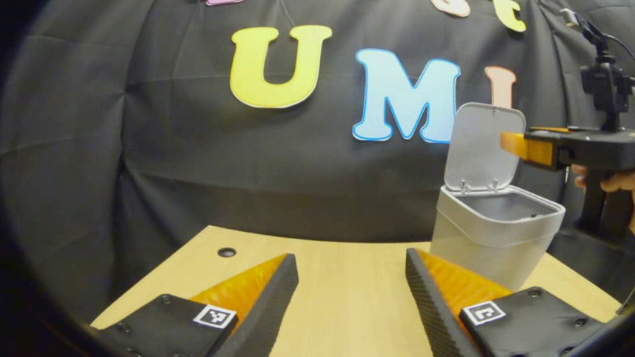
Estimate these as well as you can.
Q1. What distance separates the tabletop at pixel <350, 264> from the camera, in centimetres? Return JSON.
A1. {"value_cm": 67.7}

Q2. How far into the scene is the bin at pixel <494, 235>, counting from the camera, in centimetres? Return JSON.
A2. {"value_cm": 29.1}

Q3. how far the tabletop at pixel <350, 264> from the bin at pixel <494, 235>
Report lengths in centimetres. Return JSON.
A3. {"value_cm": 46.7}

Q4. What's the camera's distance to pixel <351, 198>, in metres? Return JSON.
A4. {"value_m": 0.806}

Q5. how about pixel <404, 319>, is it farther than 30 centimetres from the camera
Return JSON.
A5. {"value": true}

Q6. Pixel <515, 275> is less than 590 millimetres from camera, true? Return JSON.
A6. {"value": true}

